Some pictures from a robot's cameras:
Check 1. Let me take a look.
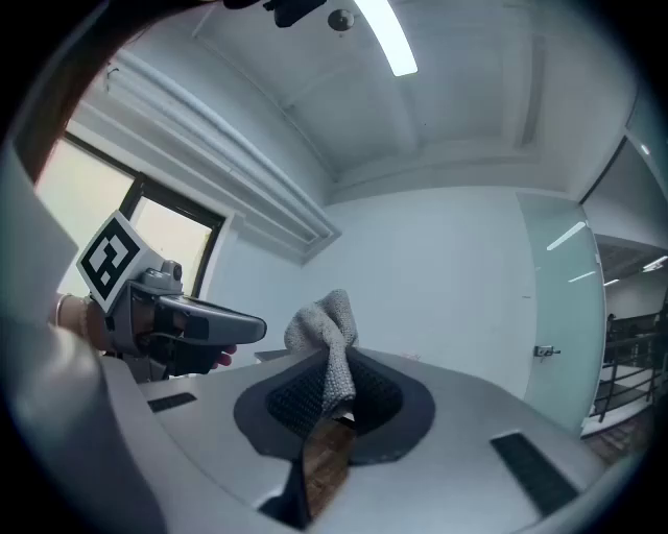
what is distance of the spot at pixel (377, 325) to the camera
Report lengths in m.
1.42 meters
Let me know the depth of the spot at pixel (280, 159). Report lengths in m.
1.81 meters
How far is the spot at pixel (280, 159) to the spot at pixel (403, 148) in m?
1.85 meters
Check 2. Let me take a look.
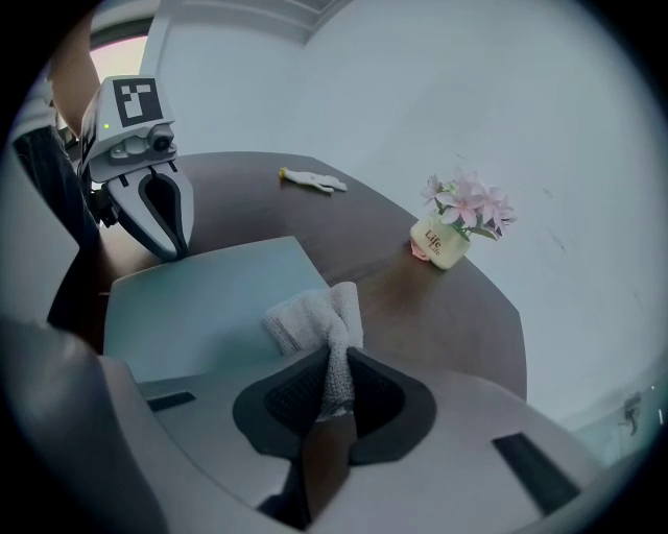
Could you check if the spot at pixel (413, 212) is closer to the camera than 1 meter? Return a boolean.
true
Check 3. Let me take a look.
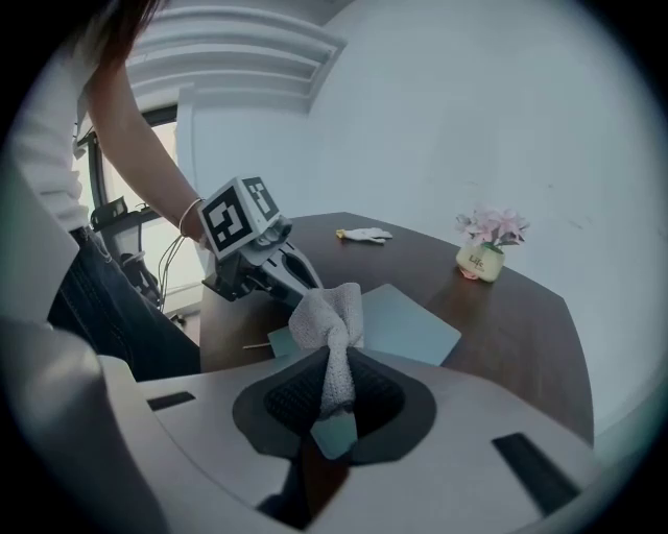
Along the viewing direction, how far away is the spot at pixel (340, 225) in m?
0.74 meters
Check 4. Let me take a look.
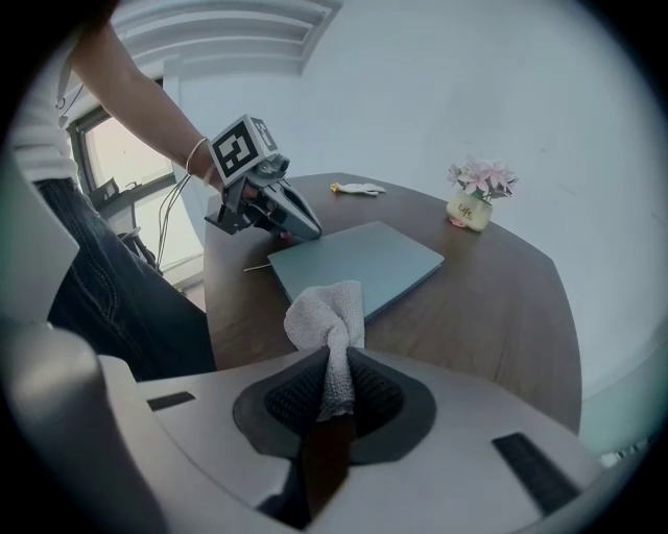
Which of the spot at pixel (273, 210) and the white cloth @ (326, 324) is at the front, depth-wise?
the white cloth @ (326, 324)
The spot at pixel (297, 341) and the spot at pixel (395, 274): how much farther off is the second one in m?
0.06 meters
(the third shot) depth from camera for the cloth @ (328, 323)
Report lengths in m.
0.12 meters
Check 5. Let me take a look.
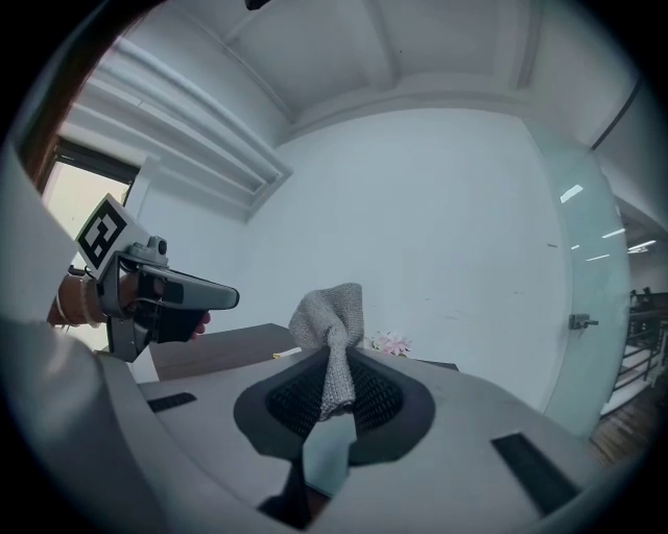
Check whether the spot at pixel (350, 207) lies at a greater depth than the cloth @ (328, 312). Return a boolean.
true
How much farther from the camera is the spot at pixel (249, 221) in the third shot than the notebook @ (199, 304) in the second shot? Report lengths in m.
0.03 meters
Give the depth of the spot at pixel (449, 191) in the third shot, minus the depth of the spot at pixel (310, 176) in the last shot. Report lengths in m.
-0.71 meters
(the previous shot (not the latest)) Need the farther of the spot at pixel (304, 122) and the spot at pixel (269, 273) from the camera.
the spot at pixel (304, 122)
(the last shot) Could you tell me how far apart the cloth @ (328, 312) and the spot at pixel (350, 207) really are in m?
1.01 meters
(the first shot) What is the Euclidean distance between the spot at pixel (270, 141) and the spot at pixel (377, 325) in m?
2.55 meters
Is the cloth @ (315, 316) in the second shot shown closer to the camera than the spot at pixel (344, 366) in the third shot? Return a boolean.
false
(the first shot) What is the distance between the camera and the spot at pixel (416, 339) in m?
1.20 meters
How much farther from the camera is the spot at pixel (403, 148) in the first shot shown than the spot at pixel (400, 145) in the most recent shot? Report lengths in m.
1.08 meters
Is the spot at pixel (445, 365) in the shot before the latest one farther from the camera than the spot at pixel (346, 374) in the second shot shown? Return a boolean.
true
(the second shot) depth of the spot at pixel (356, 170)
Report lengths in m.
0.66 meters
